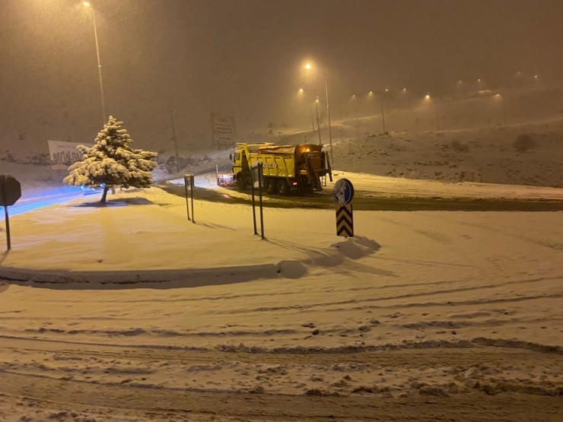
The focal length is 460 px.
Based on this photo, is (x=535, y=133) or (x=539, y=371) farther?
(x=535, y=133)

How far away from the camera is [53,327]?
638 cm

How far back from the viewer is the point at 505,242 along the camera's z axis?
36.4ft

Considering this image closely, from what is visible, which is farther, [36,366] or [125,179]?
[125,179]

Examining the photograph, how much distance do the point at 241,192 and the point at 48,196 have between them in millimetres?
14079

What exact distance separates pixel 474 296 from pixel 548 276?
195 cm

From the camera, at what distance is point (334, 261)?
9648 mm

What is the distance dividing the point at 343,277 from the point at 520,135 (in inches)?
2056

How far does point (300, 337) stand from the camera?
5.64m

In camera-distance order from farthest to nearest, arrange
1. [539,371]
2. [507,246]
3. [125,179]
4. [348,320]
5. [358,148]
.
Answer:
[358,148], [125,179], [507,246], [348,320], [539,371]

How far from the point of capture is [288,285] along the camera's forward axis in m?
8.15

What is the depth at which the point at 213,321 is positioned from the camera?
6418 millimetres

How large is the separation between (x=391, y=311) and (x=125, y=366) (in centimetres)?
361

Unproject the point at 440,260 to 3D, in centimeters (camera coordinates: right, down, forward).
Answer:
(334, 104, 962)

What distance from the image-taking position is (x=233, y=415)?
3.96 meters

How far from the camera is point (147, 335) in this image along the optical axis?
5.94m

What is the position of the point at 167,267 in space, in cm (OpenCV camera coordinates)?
(-222, 110, 896)

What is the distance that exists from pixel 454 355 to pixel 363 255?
5382 mm

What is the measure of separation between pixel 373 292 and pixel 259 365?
312 cm

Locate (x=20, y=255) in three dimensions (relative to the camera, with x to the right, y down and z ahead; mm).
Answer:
(-5892, 1015, 10383)

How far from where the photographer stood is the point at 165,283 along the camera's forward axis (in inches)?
339

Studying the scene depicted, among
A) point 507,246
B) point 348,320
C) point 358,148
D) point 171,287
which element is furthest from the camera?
point 358,148
